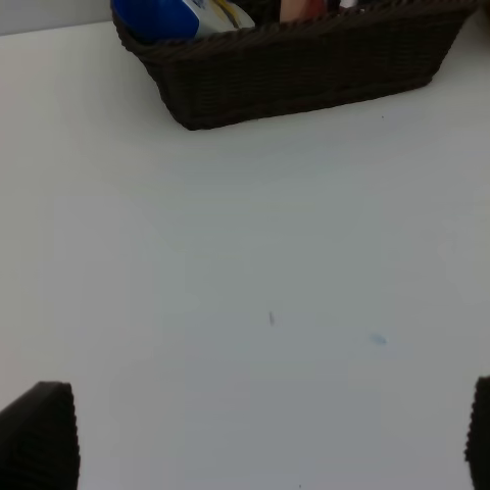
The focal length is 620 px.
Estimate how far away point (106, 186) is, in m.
0.495
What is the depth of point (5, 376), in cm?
40.3
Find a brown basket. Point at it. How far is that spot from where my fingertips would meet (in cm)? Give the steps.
Where the fingertips would meet: pixel (272, 400), depth ≈ 12.4 cm
Brown basket: pixel (380, 50), depth ≈ 49.7 cm
Forward = object depth - fingertip depth = 49.7 - 12.4 = 37.3 cm
Right of the fingertips ≈ 9.6 cm
Down from the fingertips ≈ -18.8 cm
Distance = √(forward² + right² + down²) = √(37.3² + 9.6² + (-18.8)²) = 42.9 cm
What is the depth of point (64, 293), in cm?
43.8
